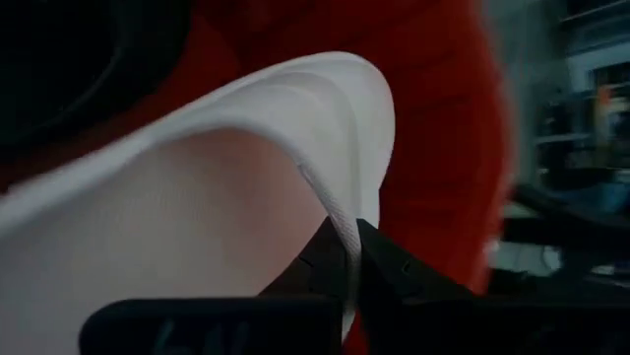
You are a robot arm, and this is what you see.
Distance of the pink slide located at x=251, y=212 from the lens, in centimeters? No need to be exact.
15 cm or so.
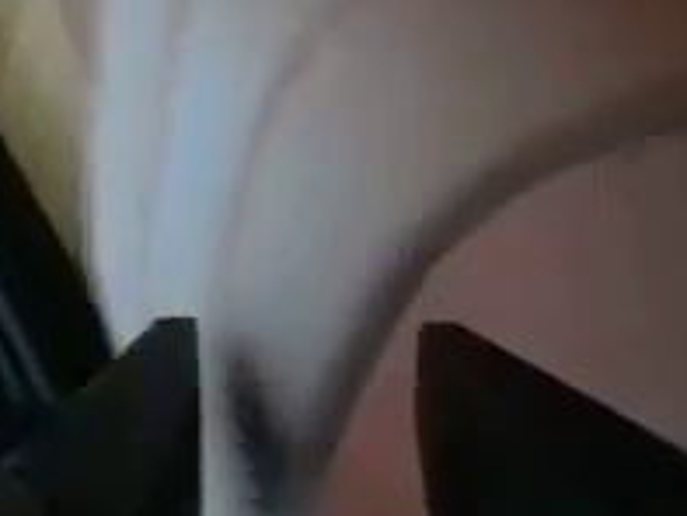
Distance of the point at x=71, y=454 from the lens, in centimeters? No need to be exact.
7 cm or so.
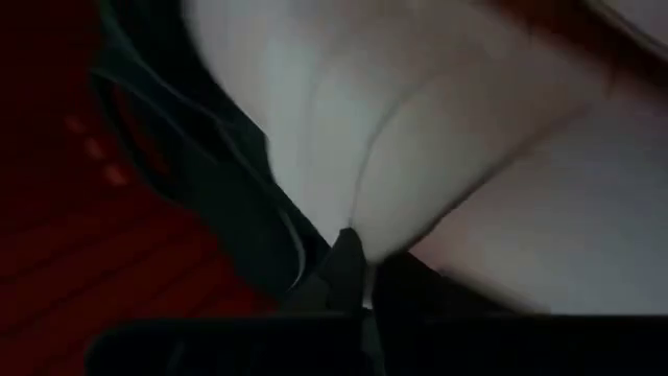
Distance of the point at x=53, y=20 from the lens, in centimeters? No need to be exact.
26 cm or so.
